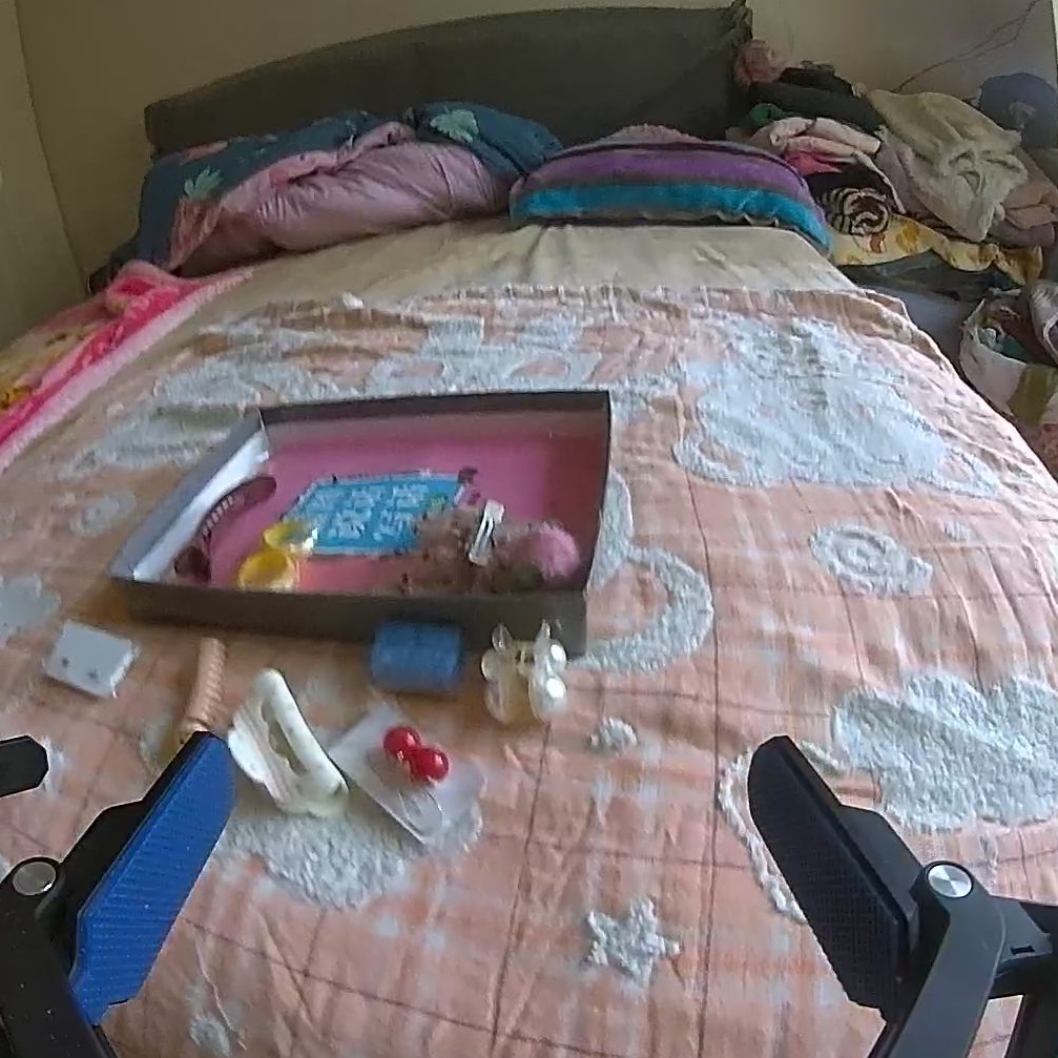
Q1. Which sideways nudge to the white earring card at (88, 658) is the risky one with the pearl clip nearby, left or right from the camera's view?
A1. Right

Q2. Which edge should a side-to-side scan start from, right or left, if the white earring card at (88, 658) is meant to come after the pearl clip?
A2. Right

